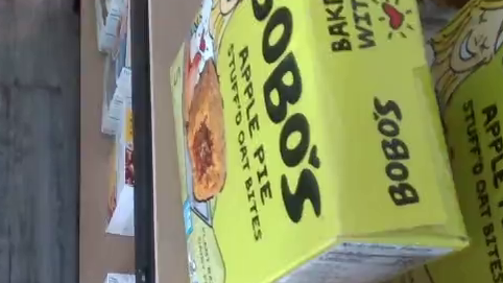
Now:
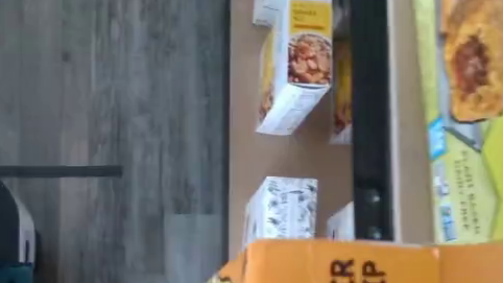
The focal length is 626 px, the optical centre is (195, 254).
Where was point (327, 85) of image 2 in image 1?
hidden
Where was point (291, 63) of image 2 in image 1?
[129, 166]
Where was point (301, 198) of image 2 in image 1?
out of view
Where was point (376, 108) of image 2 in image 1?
[146, 193]
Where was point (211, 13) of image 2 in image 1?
[63, 122]
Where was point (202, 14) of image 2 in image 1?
[55, 123]
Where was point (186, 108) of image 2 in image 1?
[37, 210]
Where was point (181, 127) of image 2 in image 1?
[31, 229]
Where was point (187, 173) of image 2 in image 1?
[37, 275]
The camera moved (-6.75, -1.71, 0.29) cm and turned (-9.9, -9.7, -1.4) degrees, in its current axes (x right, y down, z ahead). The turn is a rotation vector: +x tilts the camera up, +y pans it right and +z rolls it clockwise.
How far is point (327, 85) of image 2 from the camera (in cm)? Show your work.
In image 1: hidden, so can't triangulate
Estimated depth ~ 81.6 cm
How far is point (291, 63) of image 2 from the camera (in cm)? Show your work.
In image 1: (129, 166)
Lens distortion: small
Without the rotation = (129, 166) rotated by (9.9, 9.7, 1.4) degrees = (239, 52)
Disparity in x = 239 - 291 = -52 px
Pixels from centre = 239 - 195 = 44 px
Depth = (focal length * move right - pixels from centre * move ahead) / disparity = (626 * (-6.75) - 44 * 0.29) / (-52) = (-4225.5 - 12.76) / (-52) = -4238.26 / (-52) = 81.5 cm
